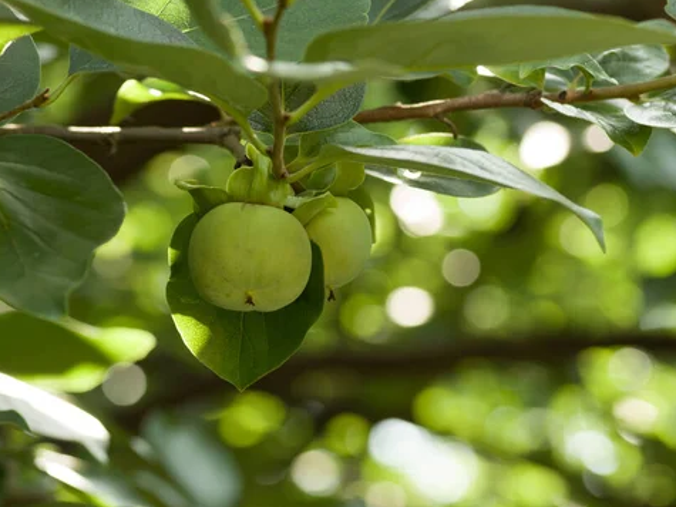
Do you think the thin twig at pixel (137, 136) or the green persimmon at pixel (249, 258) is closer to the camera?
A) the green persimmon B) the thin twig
A
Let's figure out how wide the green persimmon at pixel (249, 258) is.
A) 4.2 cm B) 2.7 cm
A
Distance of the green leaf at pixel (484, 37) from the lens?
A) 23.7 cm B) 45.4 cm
B
